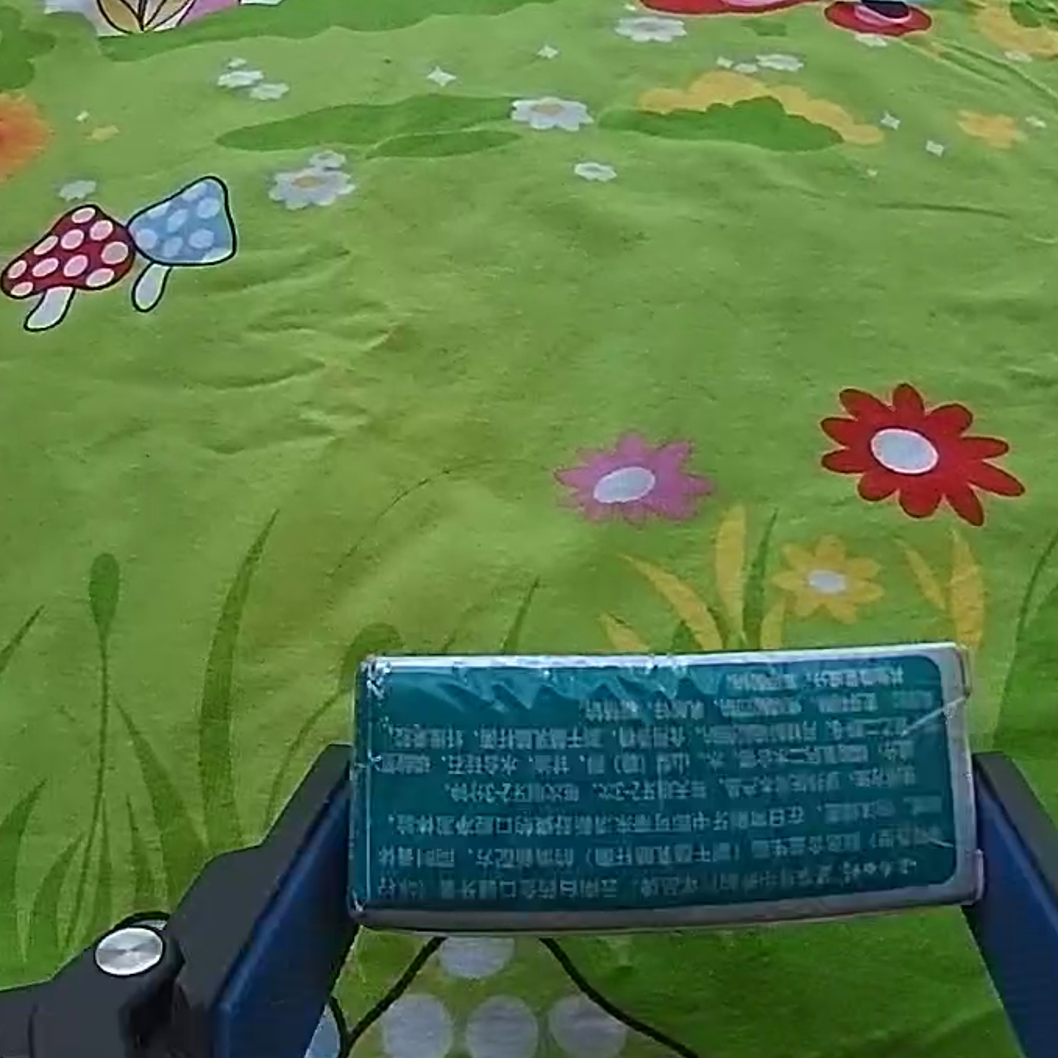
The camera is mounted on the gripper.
How far should the jaws open to grab the teal box at (718,788) in centimetres?
Something like 2.9 cm.
Depth estimate for the teal box at (718,788), please. (in centimetres)
9.8 cm.
